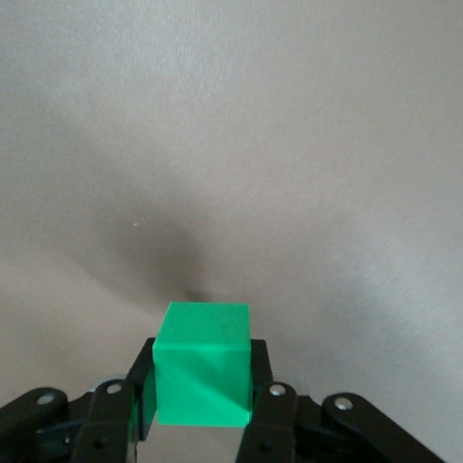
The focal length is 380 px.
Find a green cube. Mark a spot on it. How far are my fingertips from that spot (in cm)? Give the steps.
Where the fingertips would meet: at (205, 376), depth ~ 16.4 cm
Green cube: at (203, 344), depth ~ 12.8 cm
Forward = object depth - fingertip depth = 12.8 - 16.4 = -3.6 cm
Right of the fingertips ~ 0.2 cm
Down from the fingertips ~ -2.5 cm
Total distance = sqrt(forward**2 + right**2 + down**2) = sqrt((-3.6)**2 + 0.2**2 + (-2.5)**2) = 4.4 cm
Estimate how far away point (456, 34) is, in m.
0.17
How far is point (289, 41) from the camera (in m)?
0.17
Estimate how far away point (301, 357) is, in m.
0.20
